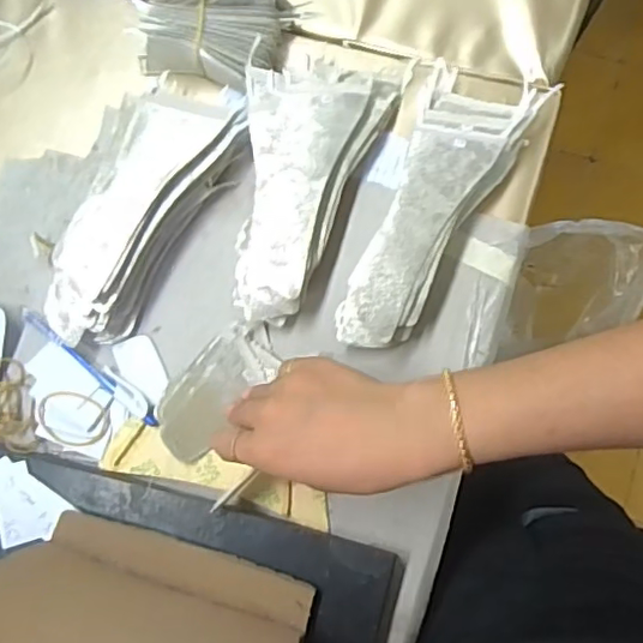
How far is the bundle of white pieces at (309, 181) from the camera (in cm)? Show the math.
Edge pixels: (323, 57), (283, 322)
Physical size parallel to the image plane ≈ 19.0 cm
Size in the image = √((323 − 283)² + (322 − 57)²) = 268 px
Focal length ≈ 670 px
Depth = focal length × physical size ÷ size in the image = 670 × 19.0 ÷ 268 = 47.5 cm
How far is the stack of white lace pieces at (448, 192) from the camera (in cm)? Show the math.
Edge pixels: (526, 86), (367, 348)
Physical size parallel to the image plane ≈ 21.2 cm
Size in the image = √((526 − 367)² + (348 − 86)²) = 306 px
Depth = focal length × physical size ÷ size in the image = 670 × 21.2 ÷ 306 = 46.4 cm
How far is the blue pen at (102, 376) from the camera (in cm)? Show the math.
Edge pixels: (25, 308), (157, 423)
Physical size parallel to the image plane ≈ 12.5 cm
Size in the image = √((157 − 25)² + (423 − 308)²) = 175 px
Depth = focal length × physical size ÷ size in the image = 670 × 12.5 ÷ 175 = 47.9 cm
